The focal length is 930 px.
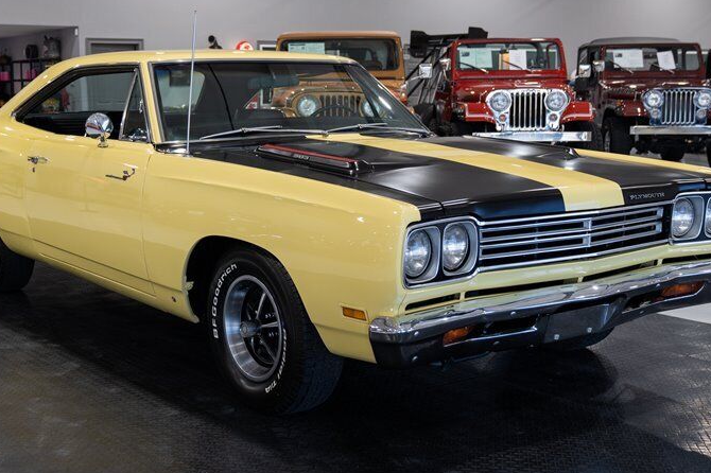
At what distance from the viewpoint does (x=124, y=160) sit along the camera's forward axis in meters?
3.82

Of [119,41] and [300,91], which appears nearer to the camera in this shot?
[300,91]

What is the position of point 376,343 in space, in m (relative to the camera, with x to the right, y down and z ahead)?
(0.06, 0.32, 2.84)

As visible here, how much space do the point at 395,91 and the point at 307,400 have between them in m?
7.88

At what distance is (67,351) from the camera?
4260 mm

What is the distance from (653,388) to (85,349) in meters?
2.50

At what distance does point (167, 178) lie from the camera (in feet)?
11.7

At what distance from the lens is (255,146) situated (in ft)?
12.4

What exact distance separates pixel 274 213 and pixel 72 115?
2.13 metres

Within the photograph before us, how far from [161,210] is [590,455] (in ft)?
5.82

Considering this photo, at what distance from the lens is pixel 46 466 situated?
299 cm

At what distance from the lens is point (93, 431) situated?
329cm

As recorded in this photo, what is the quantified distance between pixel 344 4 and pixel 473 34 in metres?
3.79

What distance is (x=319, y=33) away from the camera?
1128 centimetres

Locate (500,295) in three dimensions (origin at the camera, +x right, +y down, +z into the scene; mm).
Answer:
(468, 190, 3075)

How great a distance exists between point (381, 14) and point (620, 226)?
52.5 ft

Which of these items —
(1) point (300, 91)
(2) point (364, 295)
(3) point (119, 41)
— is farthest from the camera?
(3) point (119, 41)

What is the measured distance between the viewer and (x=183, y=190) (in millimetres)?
3474

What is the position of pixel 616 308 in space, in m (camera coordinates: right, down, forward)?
(0.89, 0.24, 3.28)

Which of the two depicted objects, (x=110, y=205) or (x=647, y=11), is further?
(x=647, y=11)

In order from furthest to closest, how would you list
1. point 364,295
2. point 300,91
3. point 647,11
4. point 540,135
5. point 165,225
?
point 647,11
point 540,135
point 300,91
point 165,225
point 364,295

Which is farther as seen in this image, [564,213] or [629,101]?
[629,101]

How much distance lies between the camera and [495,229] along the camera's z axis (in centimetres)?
302
